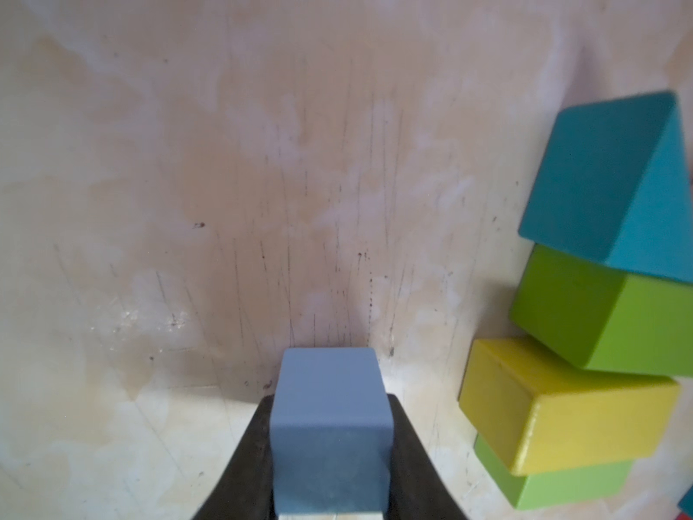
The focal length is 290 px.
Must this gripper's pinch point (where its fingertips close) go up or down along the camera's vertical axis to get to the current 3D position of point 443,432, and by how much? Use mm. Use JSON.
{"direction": "down", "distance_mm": 21}

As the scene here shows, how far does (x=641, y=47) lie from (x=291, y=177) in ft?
0.396

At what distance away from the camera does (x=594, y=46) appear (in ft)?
0.311

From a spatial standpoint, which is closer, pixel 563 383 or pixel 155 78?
pixel 155 78

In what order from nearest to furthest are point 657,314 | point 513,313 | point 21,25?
point 21,25 → point 657,314 → point 513,313

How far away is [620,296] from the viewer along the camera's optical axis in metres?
0.087

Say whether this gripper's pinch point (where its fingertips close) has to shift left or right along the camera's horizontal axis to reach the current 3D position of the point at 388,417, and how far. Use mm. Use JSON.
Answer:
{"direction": "right", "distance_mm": 17}

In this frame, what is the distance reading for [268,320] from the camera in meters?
0.092

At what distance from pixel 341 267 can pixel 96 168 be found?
71 millimetres

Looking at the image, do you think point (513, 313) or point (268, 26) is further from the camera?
point (513, 313)

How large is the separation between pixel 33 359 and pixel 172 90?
0.266 ft

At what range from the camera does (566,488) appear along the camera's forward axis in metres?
0.119

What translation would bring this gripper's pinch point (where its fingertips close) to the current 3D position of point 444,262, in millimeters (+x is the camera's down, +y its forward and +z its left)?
(-46, 7, -41)

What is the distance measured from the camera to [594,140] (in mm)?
88

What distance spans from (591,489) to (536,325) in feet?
0.228

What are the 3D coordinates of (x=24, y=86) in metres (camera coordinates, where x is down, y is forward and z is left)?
(-0.037, 0.059, 0.074)

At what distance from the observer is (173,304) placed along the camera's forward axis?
83mm

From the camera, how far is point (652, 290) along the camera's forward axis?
8.9cm

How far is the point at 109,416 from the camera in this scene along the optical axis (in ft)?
0.288

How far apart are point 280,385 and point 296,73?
0.260 feet

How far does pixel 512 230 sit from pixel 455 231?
0.074 feet

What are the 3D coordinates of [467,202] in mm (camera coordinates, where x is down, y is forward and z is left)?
(-18, 99, -40)

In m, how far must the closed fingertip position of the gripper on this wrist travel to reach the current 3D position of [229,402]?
0.033

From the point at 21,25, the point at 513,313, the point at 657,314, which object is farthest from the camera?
the point at 513,313

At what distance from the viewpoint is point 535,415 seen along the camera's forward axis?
95 millimetres

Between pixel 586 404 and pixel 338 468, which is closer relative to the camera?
pixel 338 468

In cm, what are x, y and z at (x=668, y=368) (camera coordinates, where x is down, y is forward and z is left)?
(3.3, 10.2, -10.2)
